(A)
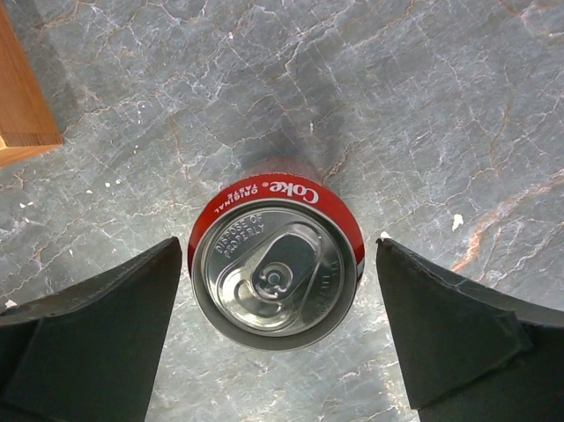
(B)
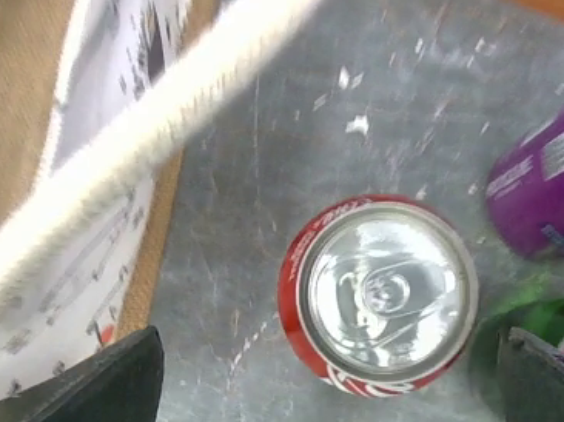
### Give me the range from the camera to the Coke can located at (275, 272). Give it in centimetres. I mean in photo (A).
11.1cm

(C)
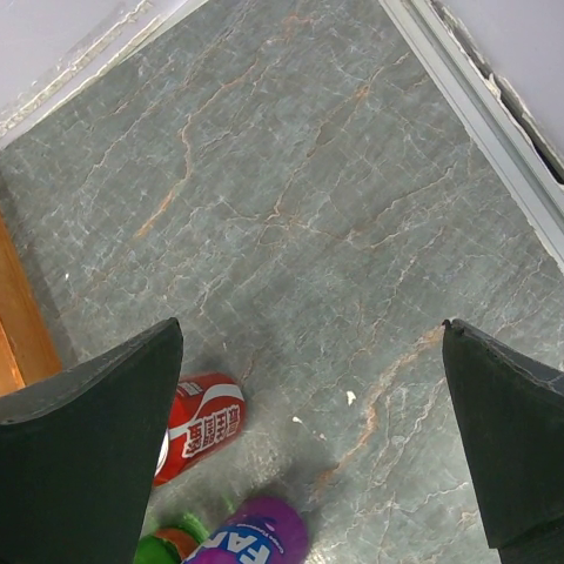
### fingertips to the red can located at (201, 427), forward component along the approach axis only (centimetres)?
3.2cm

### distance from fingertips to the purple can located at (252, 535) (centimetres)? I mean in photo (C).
20.6cm

